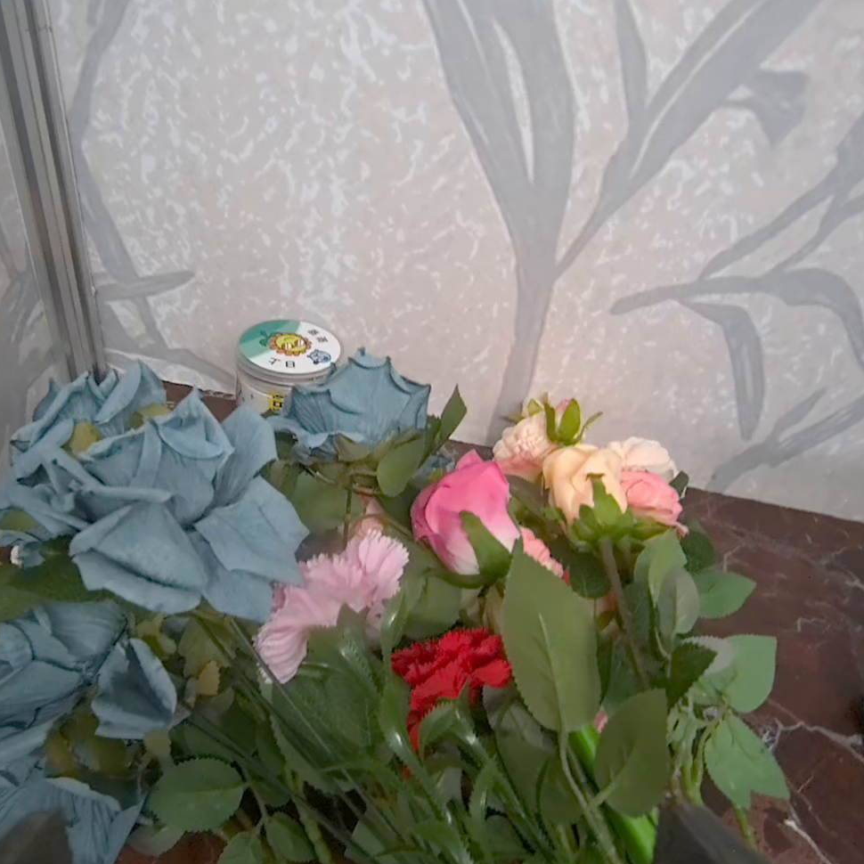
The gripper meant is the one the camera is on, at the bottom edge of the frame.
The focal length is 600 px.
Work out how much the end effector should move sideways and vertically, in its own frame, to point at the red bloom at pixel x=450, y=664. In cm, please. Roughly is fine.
The sideways and vertical offset from the gripper's axis to the red bloom at pixel x=450, y=664 is 4 centimetres to the right and 8 centimetres down.
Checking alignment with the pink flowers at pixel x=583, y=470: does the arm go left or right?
My answer: right.
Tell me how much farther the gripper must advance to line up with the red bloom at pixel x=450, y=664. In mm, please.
Roughly 134 millimetres ahead of the tips.
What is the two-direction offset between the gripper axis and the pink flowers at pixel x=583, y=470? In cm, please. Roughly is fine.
Shift 13 centimetres to the right and 5 centimetres down.
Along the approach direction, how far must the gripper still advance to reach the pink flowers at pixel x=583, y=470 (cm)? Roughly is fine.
25 centimetres forward.
